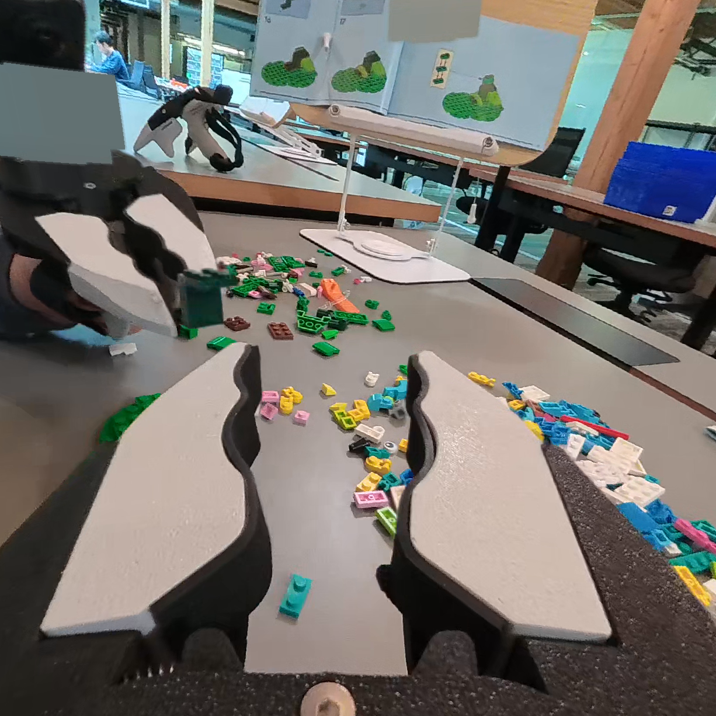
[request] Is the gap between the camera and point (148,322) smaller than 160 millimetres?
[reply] no
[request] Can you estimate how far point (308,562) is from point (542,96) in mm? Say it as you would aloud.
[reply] six hundred six millimetres
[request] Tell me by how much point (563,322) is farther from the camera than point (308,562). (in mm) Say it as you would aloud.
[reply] three hundred eighty-nine millimetres
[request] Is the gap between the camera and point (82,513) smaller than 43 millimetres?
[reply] no
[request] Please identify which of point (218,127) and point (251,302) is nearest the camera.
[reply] point (251,302)
